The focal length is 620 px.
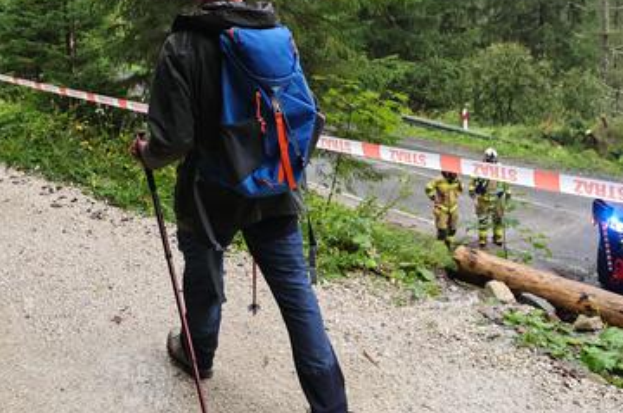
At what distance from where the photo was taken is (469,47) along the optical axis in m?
26.6

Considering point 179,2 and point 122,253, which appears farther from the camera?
point 179,2

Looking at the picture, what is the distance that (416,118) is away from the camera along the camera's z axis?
2250 cm

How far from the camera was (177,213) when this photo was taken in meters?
3.34

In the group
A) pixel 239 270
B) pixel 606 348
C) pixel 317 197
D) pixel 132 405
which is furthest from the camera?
pixel 317 197

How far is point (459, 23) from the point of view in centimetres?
2799

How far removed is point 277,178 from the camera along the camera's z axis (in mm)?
3002

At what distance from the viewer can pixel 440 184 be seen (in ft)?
35.2

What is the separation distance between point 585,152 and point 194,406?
19.8 metres

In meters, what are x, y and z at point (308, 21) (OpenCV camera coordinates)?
(-0.03, -2.72, 8.96)

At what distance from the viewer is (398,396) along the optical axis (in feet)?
13.0

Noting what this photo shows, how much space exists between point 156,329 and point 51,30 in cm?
985

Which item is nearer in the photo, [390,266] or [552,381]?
[552,381]

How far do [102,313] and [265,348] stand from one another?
1.31 m

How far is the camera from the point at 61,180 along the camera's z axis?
8.14 m

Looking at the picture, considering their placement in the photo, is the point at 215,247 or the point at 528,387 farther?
the point at 528,387

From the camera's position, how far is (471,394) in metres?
4.04

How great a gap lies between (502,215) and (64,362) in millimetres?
9096

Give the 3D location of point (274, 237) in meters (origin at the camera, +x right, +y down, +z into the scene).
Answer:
(-0.18, 0.15, 3.14)

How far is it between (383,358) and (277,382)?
86 cm

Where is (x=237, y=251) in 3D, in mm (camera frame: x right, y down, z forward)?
(-699, 428, 6198)

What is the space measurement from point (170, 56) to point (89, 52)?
32.7 ft

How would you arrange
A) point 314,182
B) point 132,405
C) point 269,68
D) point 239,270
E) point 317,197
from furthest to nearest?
point 314,182 > point 317,197 > point 239,270 > point 132,405 > point 269,68
